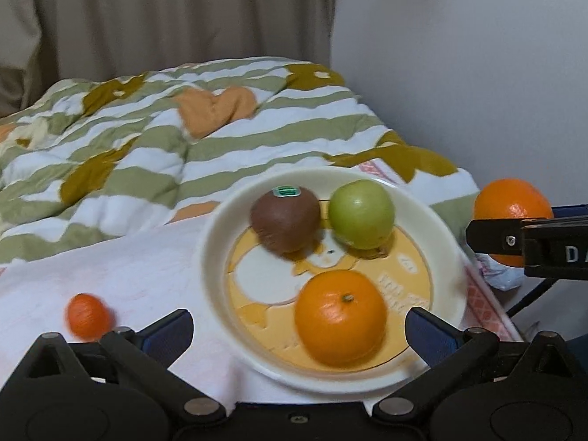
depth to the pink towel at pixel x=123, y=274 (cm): 25
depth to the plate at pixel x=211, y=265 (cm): 23
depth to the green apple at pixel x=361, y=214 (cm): 25
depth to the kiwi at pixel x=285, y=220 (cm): 25
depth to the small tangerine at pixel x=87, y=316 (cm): 19
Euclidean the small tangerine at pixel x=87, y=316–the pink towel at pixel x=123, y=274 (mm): 60
